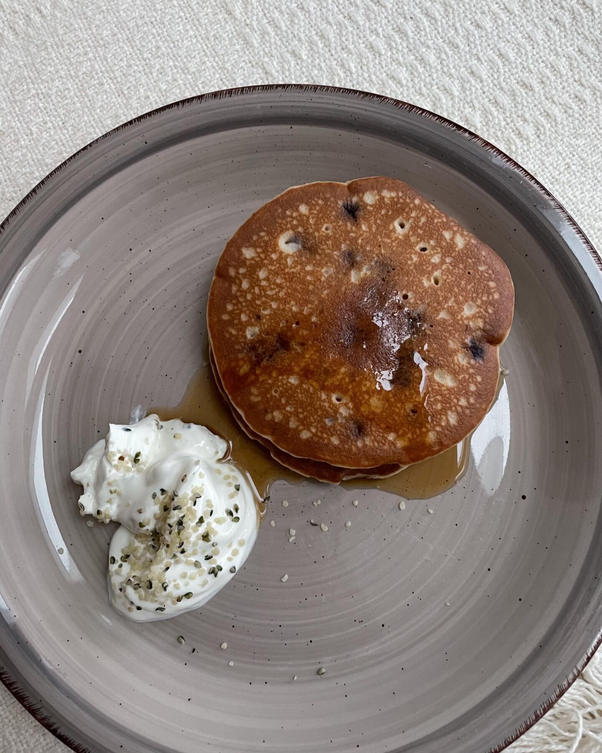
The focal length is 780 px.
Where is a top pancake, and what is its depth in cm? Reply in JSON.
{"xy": [359, 324], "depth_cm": 29.1}
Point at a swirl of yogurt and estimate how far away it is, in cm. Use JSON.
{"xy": [169, 515], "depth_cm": 28.6}
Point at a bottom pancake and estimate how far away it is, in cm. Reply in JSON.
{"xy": [305, 462], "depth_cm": 30.6}
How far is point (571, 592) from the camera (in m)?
0.300
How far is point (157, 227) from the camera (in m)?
0.318
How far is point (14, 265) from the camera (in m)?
0.306
